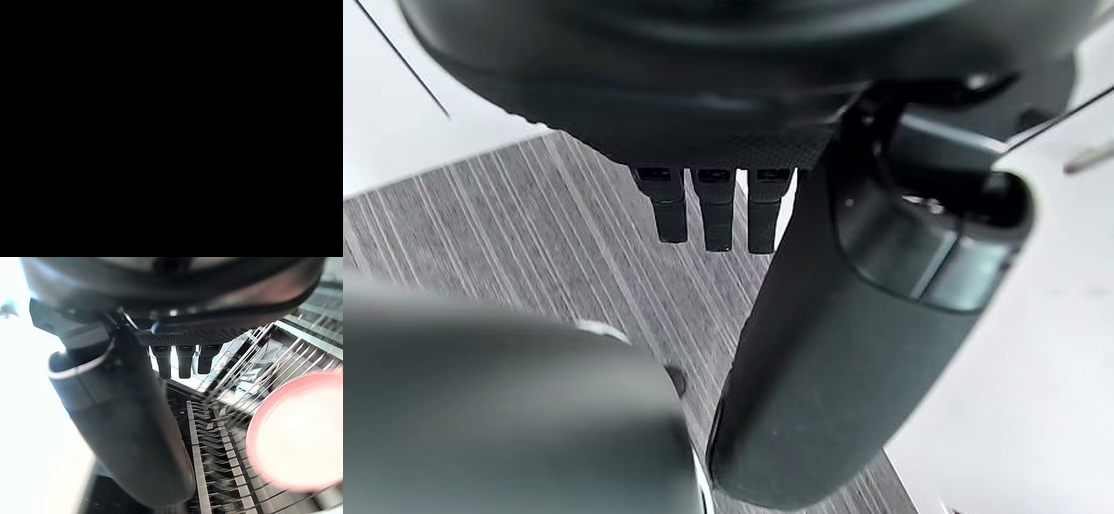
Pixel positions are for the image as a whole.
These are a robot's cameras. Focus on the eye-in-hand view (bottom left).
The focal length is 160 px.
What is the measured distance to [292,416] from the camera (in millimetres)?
285

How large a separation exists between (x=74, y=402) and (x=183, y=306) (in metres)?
0.043

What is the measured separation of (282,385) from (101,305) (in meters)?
0.316

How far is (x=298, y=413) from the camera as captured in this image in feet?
0.920

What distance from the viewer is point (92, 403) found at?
4.8cm

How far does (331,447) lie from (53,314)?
34.7cm

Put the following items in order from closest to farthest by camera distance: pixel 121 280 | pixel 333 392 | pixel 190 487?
pixel 121 280, pixel 190 487, pixel 333 392

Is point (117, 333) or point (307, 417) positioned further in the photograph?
point (307, 417)

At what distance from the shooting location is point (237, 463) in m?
0.431

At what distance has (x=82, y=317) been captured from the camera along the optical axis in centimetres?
4.8

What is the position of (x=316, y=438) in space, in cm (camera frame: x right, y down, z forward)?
(22.9, 8.1, 25.4)

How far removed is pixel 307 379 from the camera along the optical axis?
0.263 metres

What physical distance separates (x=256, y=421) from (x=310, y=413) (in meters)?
0.085

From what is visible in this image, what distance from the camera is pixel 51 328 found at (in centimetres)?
4.9

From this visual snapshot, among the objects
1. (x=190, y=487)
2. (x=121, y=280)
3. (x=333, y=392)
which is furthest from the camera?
(x=333, y=392)

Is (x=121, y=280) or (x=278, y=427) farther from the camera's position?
(x=278, y=427)

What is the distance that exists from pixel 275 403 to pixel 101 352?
329 millimetres

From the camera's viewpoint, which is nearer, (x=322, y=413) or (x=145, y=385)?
(x=145, y=385)

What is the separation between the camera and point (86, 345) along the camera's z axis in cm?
5.0

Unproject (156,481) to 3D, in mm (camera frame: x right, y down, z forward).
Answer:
(-6, 36, 62)

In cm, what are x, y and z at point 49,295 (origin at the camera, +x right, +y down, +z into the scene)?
(-3.3, -2.5, 4.3)

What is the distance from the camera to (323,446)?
243mm

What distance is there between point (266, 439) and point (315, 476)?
8.4cm
